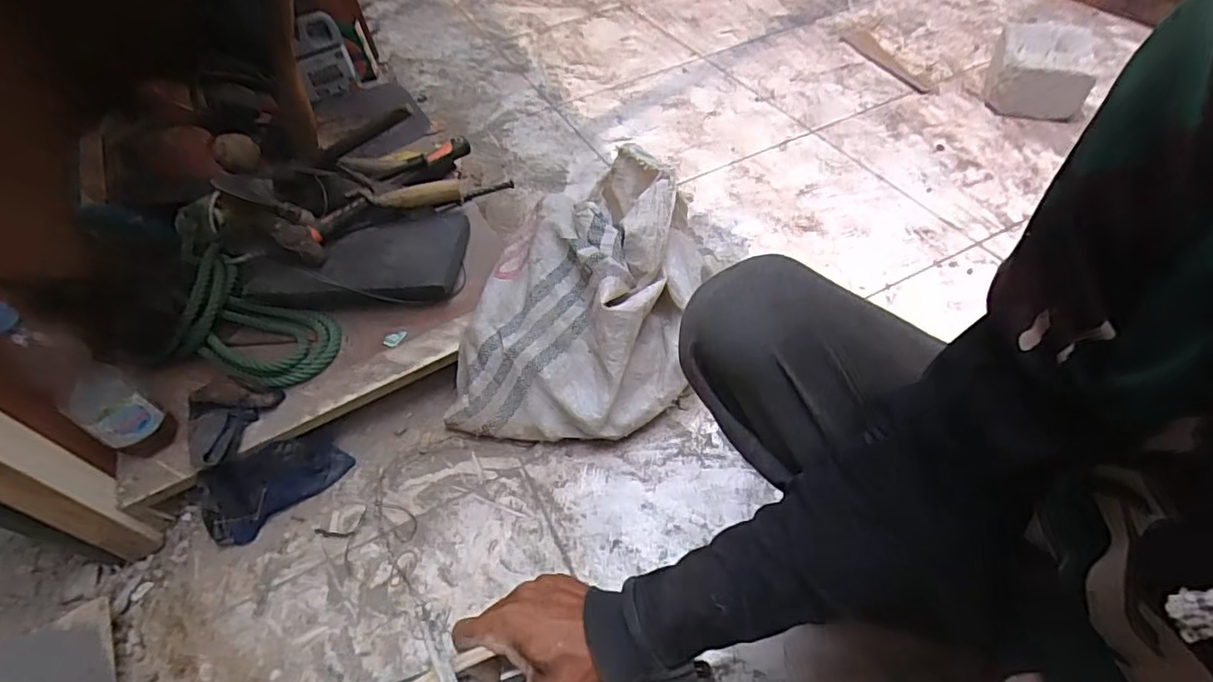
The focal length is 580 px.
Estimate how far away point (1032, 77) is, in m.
1.08
